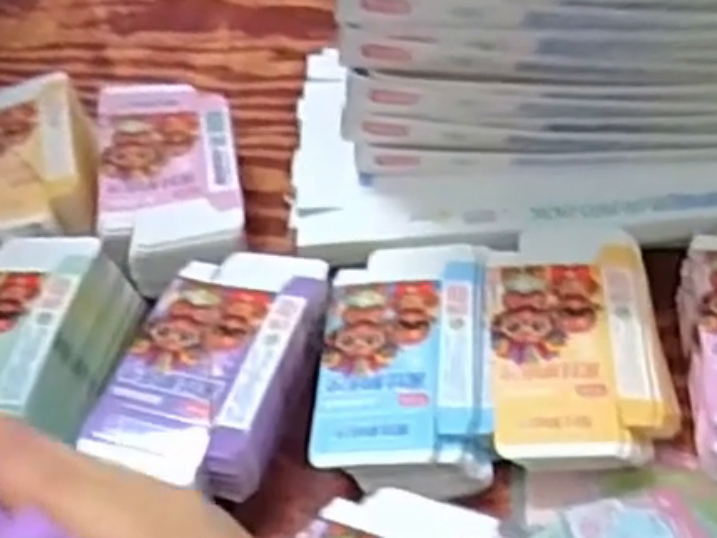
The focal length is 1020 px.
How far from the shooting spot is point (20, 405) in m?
0.549

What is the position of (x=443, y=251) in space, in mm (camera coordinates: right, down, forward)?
(51, -11, 612)

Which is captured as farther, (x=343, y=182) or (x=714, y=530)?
(x=343, y=182)

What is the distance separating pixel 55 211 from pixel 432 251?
234 millimetres

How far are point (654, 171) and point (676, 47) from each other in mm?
93

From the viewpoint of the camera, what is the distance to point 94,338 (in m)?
0.605

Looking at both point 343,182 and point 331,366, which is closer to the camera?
point 331,366

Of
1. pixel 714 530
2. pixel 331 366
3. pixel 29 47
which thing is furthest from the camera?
pixel 29 47

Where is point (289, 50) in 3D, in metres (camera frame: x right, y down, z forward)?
(-0.055, -0.174, 0.814)

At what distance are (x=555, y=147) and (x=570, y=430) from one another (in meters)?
0.175

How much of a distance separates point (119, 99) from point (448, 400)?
325 mm

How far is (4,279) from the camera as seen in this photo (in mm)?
605

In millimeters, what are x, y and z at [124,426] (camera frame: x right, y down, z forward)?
(-118, 80, 533)

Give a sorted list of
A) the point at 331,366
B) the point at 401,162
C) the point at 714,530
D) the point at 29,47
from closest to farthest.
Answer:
the point at 714,530 → the point at 331,366 → the point at 401,162 → the point at 29,47

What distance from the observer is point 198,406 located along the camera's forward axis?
0.535 meters

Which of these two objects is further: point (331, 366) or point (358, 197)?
point (358, 197)

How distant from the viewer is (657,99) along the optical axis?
1.891ft

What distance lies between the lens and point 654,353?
55.6cm

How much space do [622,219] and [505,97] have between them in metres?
0.107

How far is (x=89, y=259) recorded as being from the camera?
608 millimetres

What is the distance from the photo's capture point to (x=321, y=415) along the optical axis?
548mm

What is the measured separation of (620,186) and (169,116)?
0.996ft

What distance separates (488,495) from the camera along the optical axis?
54.5cm
